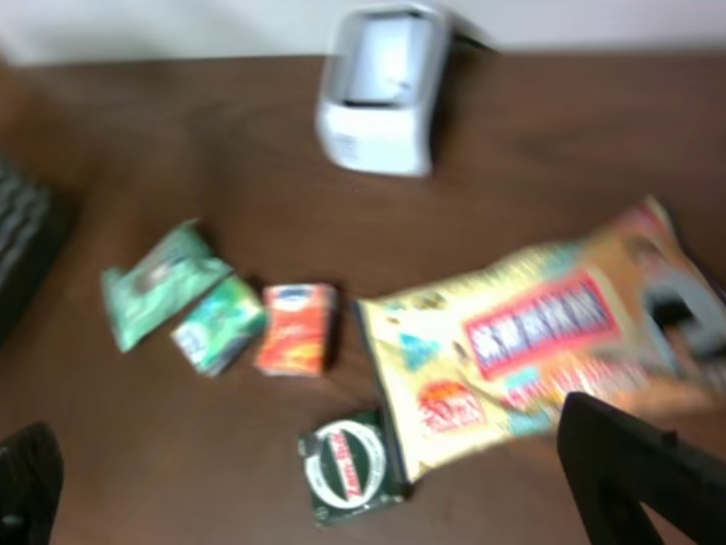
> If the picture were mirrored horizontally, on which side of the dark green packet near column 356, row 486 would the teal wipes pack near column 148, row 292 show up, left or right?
right
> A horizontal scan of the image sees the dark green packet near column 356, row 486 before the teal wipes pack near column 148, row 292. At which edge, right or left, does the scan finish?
left
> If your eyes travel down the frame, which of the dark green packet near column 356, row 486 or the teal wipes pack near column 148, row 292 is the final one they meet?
the dark green packet
